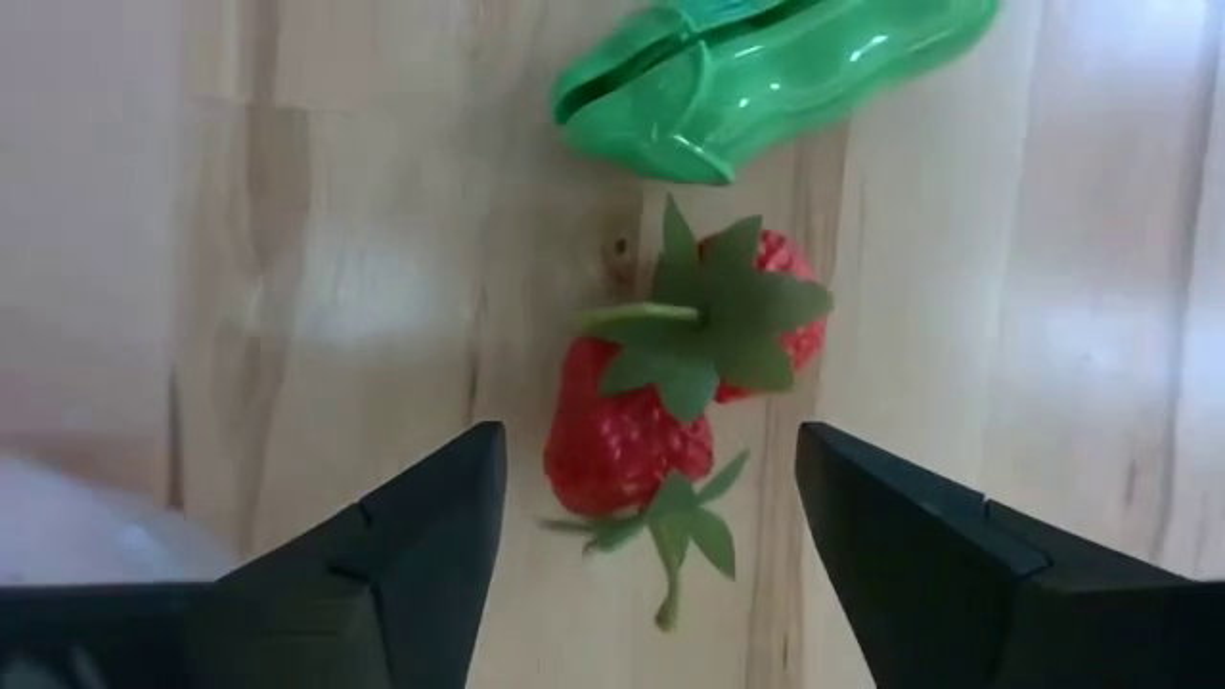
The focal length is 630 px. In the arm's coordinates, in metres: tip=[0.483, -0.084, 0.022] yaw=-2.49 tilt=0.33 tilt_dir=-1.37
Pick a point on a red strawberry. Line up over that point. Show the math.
Red strawberry: at (619, 441)
Going straight down, the gripper lands at: (662, 438)
Gap right in the image ≈ -0.008 m
Gap up in the image ≈ 0.000 m
Image right, in the arm's axes = (cos(yaw), sin(yaw)) = (cos(-2.49), sin(-2.49)) = (-0.795, -0.606)
Image up, in the arm's axes = (-sin(yaw), cos(yaw)) = (0.606, -0.795)
Move = gap right × image right + gap up × image up = -0.008 × (-0.795, -0.606) + 0.000 × (0.606, -0.795) = (0.006, 0.005) m
Goal = tip + move = (0.483, -0.084) + (0.006, 0.005) = (0.489, -0.079) m
Distance to move = √(0.006² + 0.005²) = 0.008 m
Lined up to begin with (within 0.02 m)? 0.008 < 0.02, so yes
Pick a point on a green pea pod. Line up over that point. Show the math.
Green pea pod: at (716, 75)
Going straight down, the gripper lands at: (662, 438)
Gap right in the image ≈ 0.007 m
Gap up in the image ≈ 0.063 m
Image right, in the arm's axes = (cos(yaw), sin(yaw)) = (cos(-2.49), sin(-2.49)) = (-0.795, -0.606)
Image up, in the arm's axes = (-sin(yaw), cos(yaw)) = (0.606, -0.795)
Move = gap right × image right + gap up × image up = 0.007 × (-0.795, -0.606) + 0.063 × (0.606, -0.795) = (0.033, -0.054) m
Goal = tip + move = (0.483, -0.084) + (0.033, -0.054) = (0.516, -0.138) m
Distance to move = √(0.033² + (-0.054)²) = 0.063 m
Lined up to begin with (within 0.02 m)? 0.063 ≥ 0.02, so no
